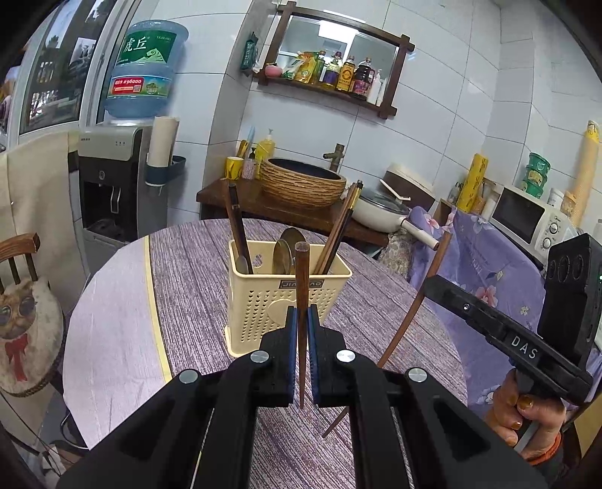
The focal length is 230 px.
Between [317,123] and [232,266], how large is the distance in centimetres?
111.8

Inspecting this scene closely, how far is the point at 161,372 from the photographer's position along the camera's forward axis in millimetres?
232

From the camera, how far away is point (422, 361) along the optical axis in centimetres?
36.8

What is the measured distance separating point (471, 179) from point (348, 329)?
1193mm

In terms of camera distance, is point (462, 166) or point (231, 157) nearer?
point (231, 157)

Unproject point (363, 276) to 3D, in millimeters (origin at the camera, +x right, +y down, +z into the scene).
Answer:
(161, 61, 590)

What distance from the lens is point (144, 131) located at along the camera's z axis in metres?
0.529

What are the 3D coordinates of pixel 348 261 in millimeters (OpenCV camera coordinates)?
(130, 24, 639)

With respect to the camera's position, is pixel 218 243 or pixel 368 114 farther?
pixel 368 114

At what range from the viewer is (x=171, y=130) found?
1.866 feet

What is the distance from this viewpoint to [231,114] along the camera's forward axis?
887 mm

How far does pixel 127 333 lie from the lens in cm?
25.5

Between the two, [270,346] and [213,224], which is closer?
[270,346]

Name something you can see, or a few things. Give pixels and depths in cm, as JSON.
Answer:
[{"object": "woven bowl", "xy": [303, 184], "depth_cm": 83.2}, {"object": "brown chopstick", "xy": [301, 301], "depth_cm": 11.6}, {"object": "dark chopstick", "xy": [236, 225], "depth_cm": 22.3}, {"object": "purple table", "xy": [376, 312], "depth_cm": 47.1}, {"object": "white pot", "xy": [380, 212], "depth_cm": 84.0}]

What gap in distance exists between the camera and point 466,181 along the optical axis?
3.408 ft

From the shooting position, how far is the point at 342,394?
0.064m

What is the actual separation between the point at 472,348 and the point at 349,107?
1292 millimetres

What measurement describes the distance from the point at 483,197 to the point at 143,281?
1.548 metres
